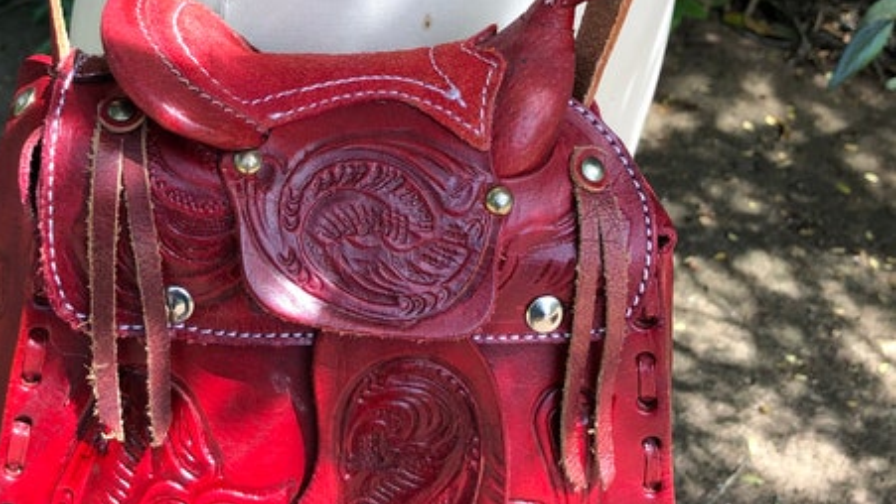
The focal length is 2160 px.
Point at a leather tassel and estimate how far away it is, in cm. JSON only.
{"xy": [587, 292], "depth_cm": 77.2}
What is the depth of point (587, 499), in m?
0.800
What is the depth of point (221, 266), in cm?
77.2
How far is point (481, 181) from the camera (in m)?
0.767
